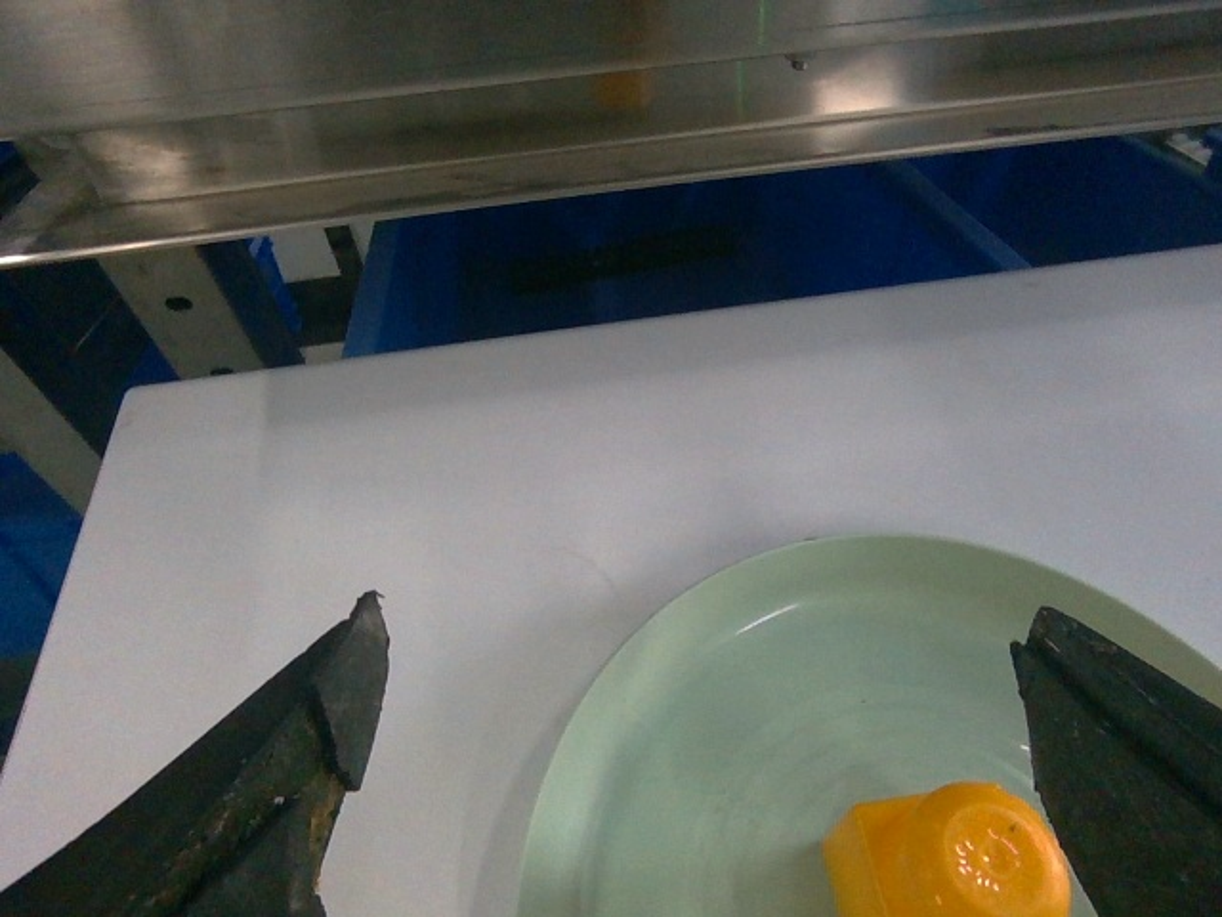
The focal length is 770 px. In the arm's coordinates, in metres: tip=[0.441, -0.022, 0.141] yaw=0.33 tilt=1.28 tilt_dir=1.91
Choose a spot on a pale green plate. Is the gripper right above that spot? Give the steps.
Pale green plate: pixel (764, 652)
Going straight down, the gripper lands at: (690, 872)
Gap right in the picture ≈ 0.023 m
Gap up in the picture ≈ 0.052 m
Picture right, in the arm's axes = (cos(yaw), sin(yaw)) = (cos(0.33), sin(0.33)) = (0.946, 0.324)
Picture up, in the arm's axes = (-sin(yaw), cos(yaw)) = (-0.324, 0.946)
Move = gap right × picture right + gap up × picture up = 0.023 × (0.946, 0.324) + 0.052 × (-0.324, 0.946) = (0.005, 0.057) m
New position = tip + move = (0.441, -0.022) + (0.005, 0.057) = (0.446, 0.035) m
Distance to move = √(0.005² + 0.057²) = 0.057 m
Lined up (within 0.02 m)? 0.057 ≥ 0.02, so no
